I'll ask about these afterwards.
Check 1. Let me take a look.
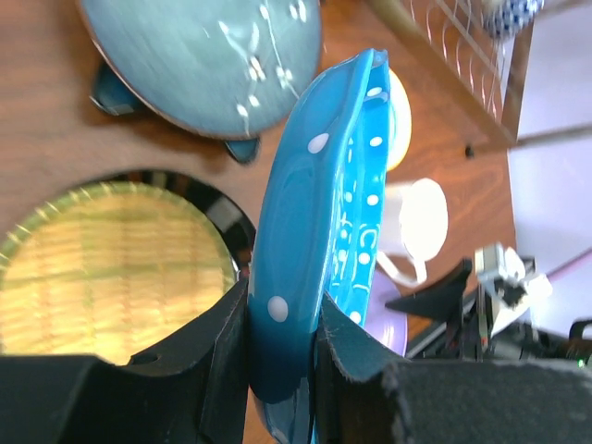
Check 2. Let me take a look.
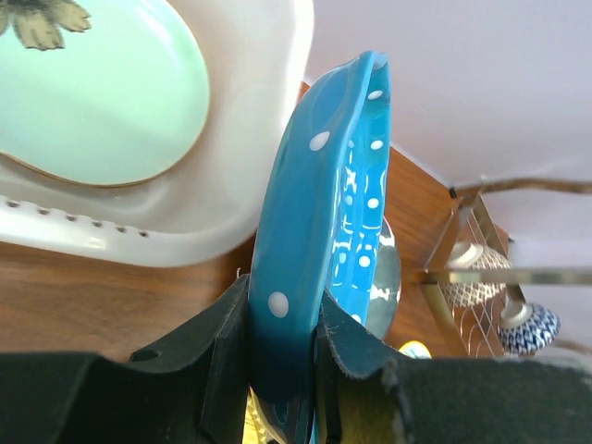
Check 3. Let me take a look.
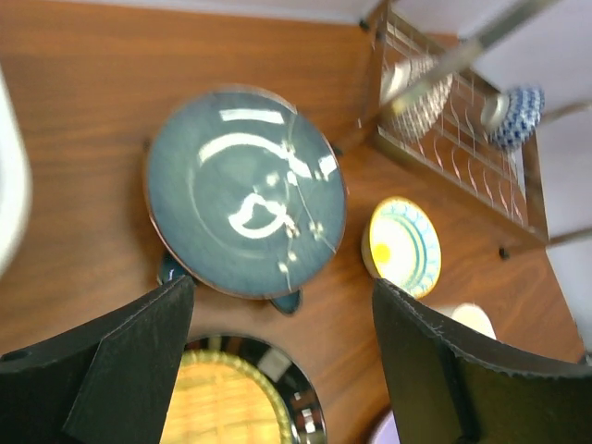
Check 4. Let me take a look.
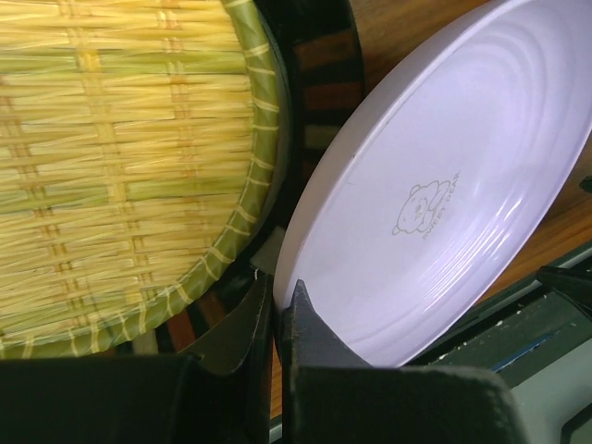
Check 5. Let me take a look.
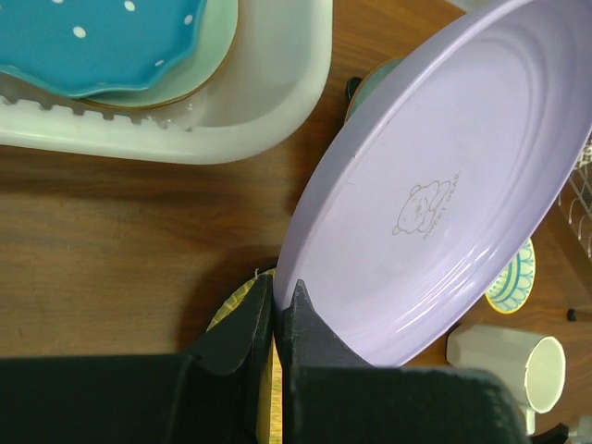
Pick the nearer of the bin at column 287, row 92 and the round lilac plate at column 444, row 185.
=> Looks like the round lilac plate.
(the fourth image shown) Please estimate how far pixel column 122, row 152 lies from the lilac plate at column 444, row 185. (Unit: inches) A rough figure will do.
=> Straight line: 6 inches.
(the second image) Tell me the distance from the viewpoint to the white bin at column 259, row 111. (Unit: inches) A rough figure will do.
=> 12 inches from the camera.
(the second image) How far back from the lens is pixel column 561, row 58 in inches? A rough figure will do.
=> I'd say 15 inches.
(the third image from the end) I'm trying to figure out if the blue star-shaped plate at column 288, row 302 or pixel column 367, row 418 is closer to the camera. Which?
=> The blue star-shaped plate at column 288, row 302 is nearer the lens.
